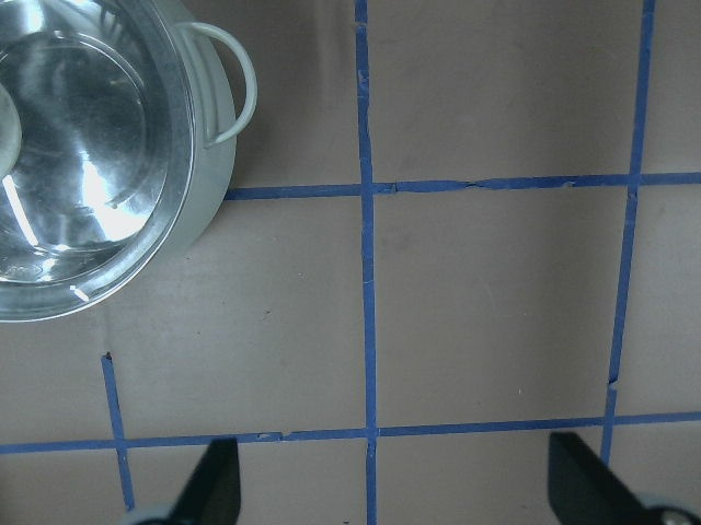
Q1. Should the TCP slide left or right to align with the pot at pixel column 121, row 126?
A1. Left.

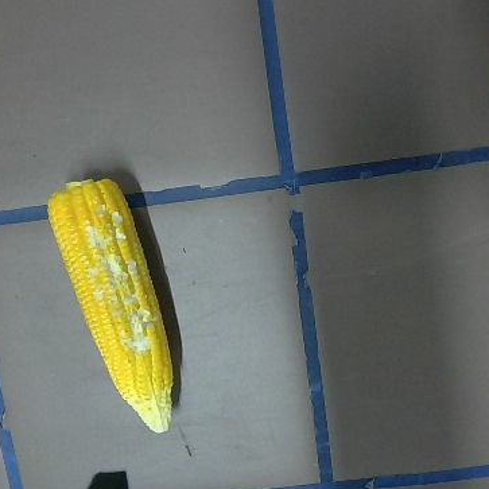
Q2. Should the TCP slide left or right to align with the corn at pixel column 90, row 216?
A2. Left.

